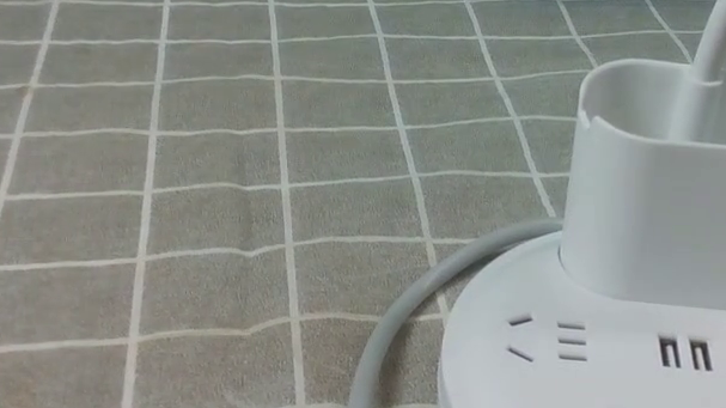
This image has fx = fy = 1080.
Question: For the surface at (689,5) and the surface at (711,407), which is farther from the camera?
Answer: the surface at (689,5)

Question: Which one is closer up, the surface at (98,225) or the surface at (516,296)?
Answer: the surface at (516,296)

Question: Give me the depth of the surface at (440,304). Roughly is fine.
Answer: about 35 cm

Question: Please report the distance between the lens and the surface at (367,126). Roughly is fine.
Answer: about 44 cm

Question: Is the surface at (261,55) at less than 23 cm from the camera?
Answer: no

